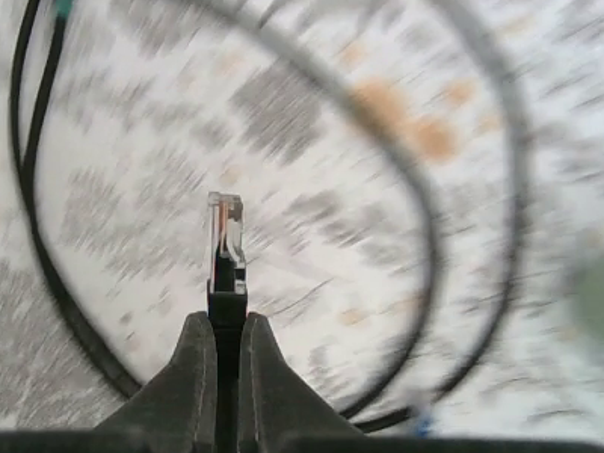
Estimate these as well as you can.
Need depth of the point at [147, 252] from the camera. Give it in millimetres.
328
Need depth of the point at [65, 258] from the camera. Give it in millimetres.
316
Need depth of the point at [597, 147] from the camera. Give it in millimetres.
418
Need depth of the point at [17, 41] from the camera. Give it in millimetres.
328
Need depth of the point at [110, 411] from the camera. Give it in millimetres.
304
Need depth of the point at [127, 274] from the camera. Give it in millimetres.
323
